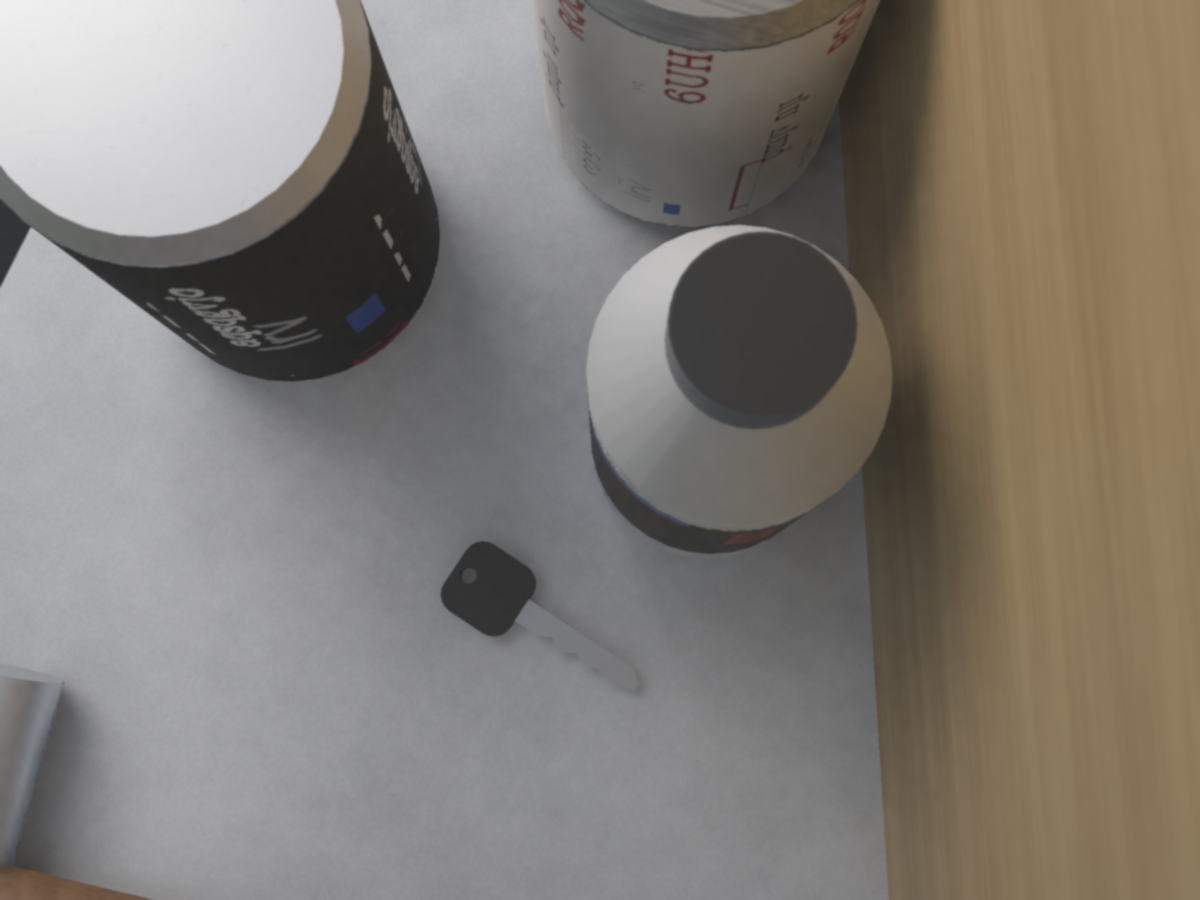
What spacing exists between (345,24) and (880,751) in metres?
0.205

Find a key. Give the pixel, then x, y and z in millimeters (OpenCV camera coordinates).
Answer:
[512, 604], at (-21, 38, 328)

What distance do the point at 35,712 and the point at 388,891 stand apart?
0.092 m

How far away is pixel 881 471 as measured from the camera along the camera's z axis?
31.2 centimetres

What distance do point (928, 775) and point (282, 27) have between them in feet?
0.629

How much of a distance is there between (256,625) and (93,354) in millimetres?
81

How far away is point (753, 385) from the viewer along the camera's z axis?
0.693 feet

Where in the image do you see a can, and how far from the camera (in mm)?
[223,171], 233 mm

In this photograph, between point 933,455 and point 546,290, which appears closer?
point 933,455

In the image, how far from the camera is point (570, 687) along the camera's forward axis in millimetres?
328

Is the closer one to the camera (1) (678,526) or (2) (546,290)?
(1) (678,526)

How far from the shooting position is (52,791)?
0.325 meters

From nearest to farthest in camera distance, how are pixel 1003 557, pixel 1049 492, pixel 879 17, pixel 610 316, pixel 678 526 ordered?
pixel 1049 492 < pixel 1003 557 < pixel 610 316 < pixel 678 526 < pixel 879 17

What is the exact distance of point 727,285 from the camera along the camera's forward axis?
21.4 cm

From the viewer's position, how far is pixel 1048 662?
198 mm

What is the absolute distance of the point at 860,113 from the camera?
32.2cm

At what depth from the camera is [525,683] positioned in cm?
32.8

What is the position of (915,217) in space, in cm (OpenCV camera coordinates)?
(6.4, -4.7, 27.1)

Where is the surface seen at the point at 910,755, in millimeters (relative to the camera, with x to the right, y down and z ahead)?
(67, 66, 292)
